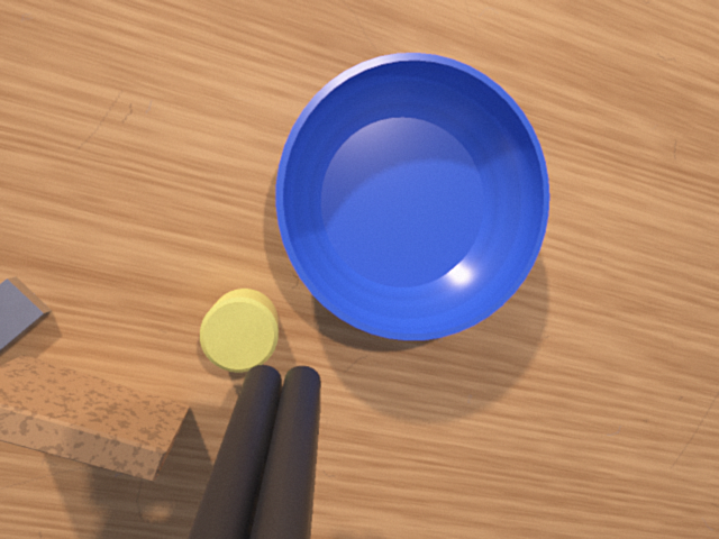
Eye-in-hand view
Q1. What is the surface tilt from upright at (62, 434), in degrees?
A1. 90

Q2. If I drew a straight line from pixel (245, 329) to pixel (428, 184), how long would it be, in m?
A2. 0.09

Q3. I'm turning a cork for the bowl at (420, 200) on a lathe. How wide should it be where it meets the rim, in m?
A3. 0.10

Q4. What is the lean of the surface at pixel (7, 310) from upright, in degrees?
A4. 90

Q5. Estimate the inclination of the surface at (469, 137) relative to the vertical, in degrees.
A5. 51

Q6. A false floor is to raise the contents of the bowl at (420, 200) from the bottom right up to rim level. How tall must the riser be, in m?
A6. 0.02

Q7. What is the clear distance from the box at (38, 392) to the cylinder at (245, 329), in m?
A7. 0.03

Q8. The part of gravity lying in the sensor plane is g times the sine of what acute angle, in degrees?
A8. 11

